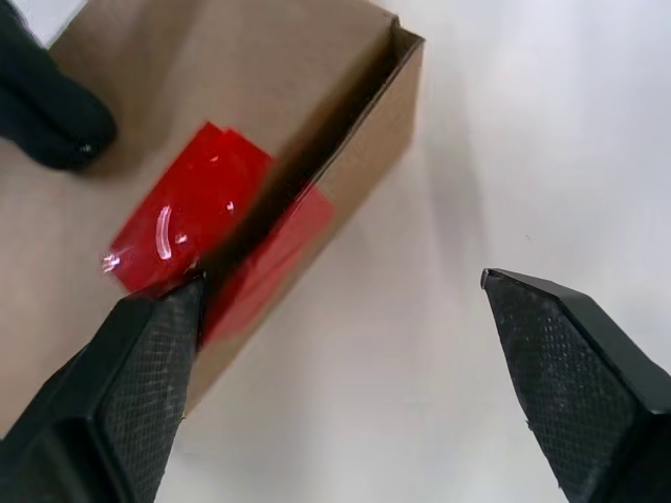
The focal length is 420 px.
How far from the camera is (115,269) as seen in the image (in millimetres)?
96

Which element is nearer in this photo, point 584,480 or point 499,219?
point 584,480

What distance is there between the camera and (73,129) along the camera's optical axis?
3.88 inches

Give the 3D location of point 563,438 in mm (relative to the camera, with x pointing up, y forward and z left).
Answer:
(-33, 71, -41)

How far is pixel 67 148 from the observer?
10.0cm

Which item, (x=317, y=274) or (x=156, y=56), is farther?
(x=317, y=274)

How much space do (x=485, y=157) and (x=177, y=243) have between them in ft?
0.355

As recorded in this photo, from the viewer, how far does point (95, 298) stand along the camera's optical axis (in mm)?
98

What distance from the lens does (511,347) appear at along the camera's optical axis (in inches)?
3.52

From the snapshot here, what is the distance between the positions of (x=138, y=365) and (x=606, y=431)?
73 millimetres

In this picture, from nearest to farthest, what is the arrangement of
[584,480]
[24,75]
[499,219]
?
[584,480] < [24,75] < [499,219]

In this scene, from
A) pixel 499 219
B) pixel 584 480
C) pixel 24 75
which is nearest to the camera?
pixel 584 480

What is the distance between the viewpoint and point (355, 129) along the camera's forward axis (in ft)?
0.332

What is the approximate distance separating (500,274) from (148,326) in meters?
0.076

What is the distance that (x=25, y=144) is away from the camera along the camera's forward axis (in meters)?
0.098

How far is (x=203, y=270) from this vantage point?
0.318 feet

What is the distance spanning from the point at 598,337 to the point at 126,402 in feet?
0.244

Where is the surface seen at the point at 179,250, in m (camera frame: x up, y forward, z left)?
(-0.001, 0.093, 0.033)

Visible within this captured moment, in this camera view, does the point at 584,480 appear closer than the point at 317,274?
Yes

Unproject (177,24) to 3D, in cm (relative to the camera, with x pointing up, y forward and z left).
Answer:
(5.9, 10.8, 3.9)

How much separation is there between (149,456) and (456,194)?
120mm

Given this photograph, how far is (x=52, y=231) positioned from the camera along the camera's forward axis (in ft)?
0.339

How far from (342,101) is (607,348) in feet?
0.245
